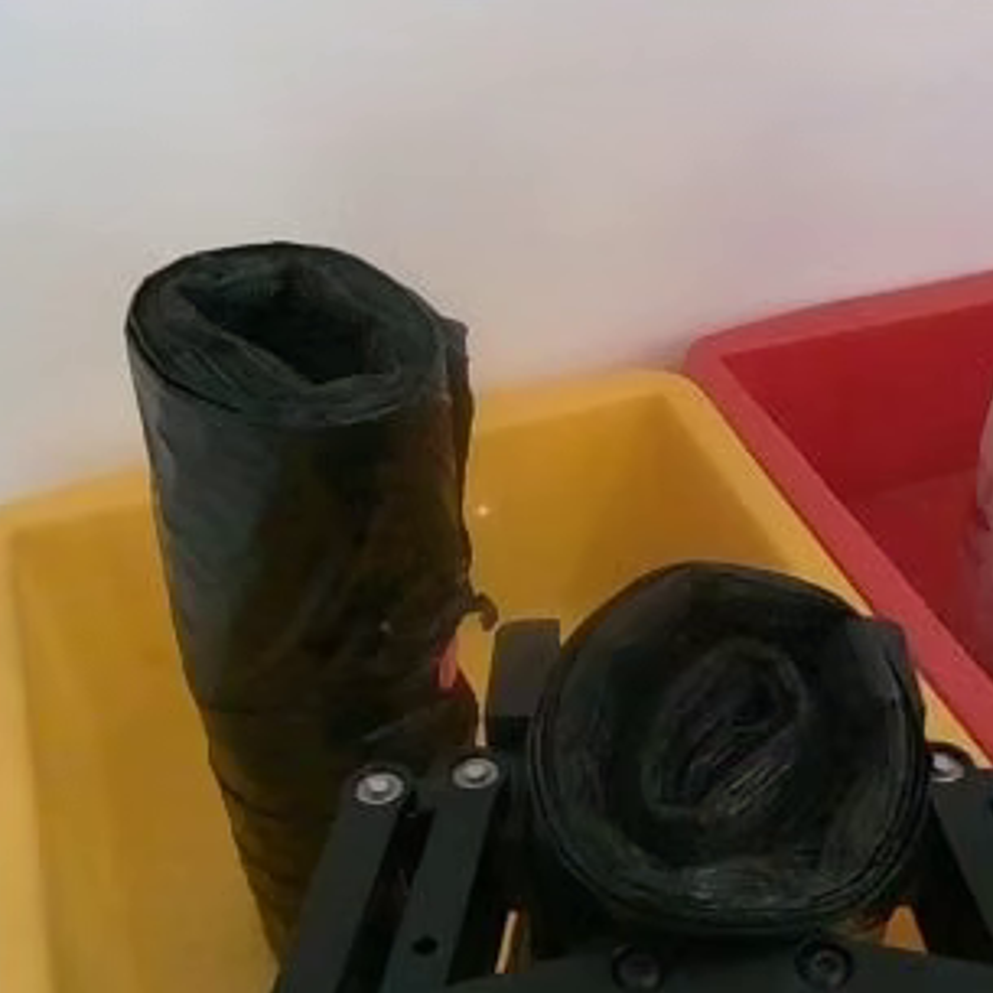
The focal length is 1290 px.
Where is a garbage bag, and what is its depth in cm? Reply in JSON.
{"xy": [307, 408], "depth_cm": 18.0}
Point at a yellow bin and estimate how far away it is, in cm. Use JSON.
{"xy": [125, 949], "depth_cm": 27.9}
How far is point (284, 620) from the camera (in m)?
0.200
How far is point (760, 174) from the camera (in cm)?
34.7
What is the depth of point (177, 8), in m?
0.261
